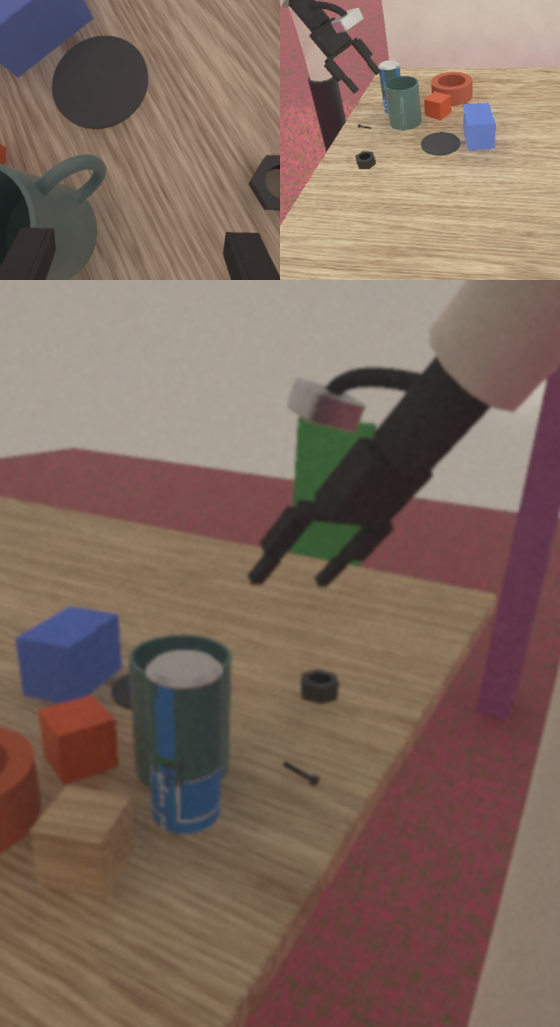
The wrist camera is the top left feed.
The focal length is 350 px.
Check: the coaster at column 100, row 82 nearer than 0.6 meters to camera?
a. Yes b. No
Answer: a
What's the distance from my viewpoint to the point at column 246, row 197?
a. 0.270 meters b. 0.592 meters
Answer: a
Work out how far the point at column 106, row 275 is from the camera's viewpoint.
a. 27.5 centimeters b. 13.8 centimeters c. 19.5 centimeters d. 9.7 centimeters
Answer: a
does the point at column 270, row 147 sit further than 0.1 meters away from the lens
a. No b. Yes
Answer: b
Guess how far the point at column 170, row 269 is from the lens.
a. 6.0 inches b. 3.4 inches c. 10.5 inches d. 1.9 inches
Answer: c
